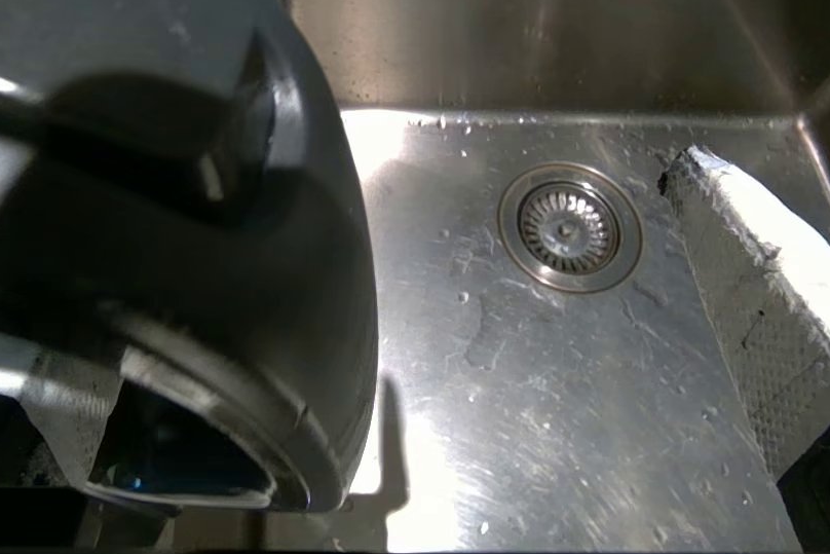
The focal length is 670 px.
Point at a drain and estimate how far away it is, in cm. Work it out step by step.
Position in the image: (567, 218)
Edge pixels: (500, 227), (638, 227)
Size in the image = 638 - 500 = 138 px
Real size ≈ 11.3 cm
Depth = focal length × real size / size in the image = 670 × 11.3 / 138 = 54.9 cm
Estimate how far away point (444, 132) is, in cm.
56.8
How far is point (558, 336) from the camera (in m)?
0.50
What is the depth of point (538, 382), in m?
0.48
